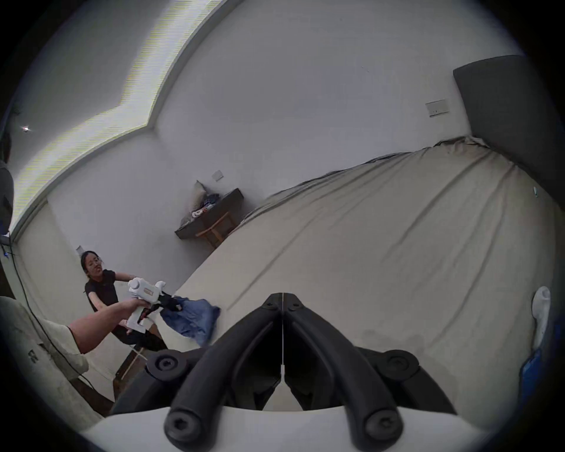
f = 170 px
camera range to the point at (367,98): 32.0 in
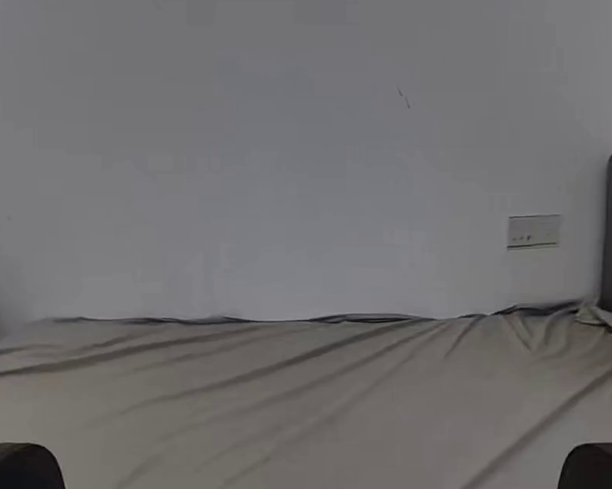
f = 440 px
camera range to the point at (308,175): 48.2 in
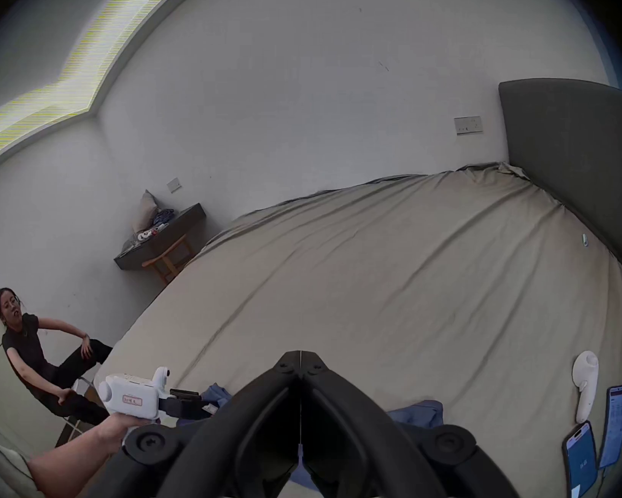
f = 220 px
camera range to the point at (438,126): 37.4 in
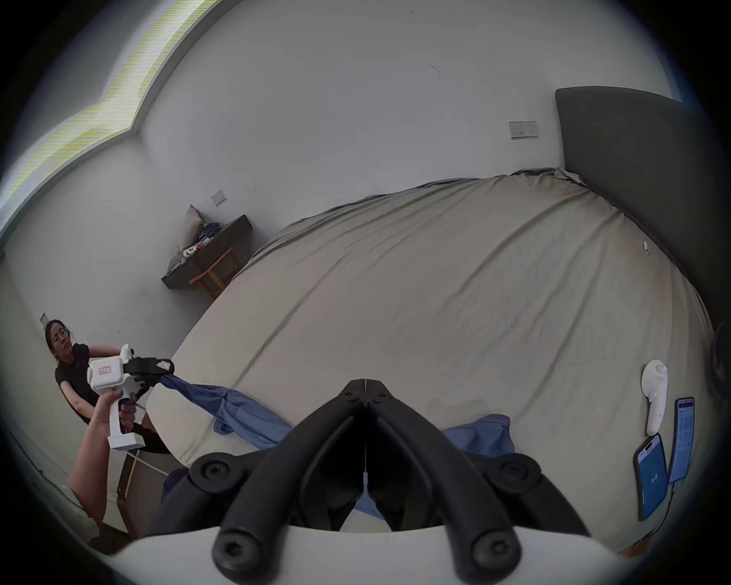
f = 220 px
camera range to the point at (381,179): 45.6 in
